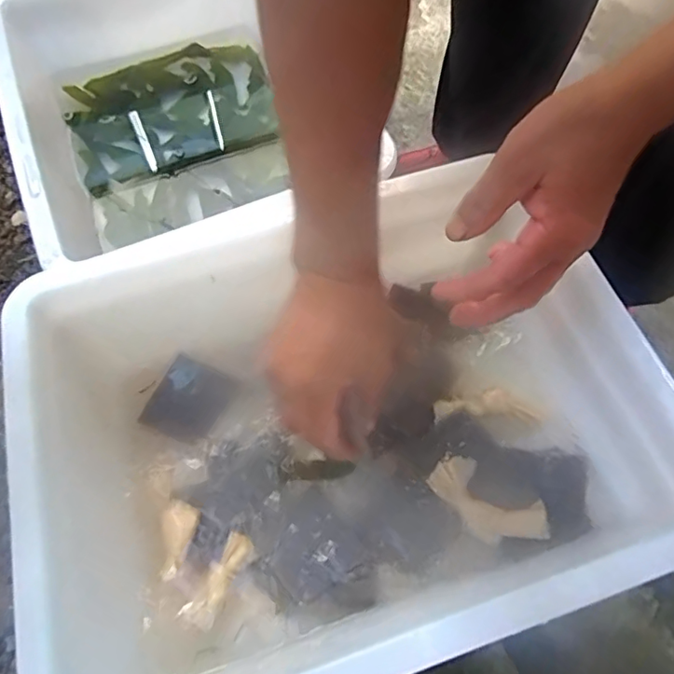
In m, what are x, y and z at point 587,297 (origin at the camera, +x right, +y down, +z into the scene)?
(0.162, -0.025, 0.349)

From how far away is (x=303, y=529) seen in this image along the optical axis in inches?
14.31

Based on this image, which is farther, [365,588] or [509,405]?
[509,405]

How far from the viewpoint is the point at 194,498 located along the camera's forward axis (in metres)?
0.377

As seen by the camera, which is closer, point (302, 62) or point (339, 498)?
point (302, 62)

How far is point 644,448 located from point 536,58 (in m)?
0.397

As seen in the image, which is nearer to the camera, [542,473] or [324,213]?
[324,213]

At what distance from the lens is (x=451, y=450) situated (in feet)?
1.259

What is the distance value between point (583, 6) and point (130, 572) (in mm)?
618

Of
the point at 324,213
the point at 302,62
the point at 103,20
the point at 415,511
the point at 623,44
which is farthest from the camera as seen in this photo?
the point at 623,44

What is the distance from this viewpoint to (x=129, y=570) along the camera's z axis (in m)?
0.343

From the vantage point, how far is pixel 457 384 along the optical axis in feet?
1.333

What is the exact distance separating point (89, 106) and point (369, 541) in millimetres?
516

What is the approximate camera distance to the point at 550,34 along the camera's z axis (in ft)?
1.697

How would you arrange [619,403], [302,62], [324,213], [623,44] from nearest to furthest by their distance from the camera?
1. [302,62]
2. [324,213]
3. [619,403]
4. [623,44]

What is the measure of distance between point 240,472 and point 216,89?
42.9 centimetres

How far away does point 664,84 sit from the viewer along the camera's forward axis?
0.245 metres

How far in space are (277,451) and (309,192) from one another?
0.184 m

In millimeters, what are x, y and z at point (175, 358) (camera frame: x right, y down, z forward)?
(-127, 17, 432)

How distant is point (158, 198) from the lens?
53.1 centimetres

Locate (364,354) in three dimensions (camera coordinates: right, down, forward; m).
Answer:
(0.016, 0.010, 0.312)

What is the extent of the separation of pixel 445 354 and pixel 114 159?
37.7 centimetres

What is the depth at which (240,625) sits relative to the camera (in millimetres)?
343
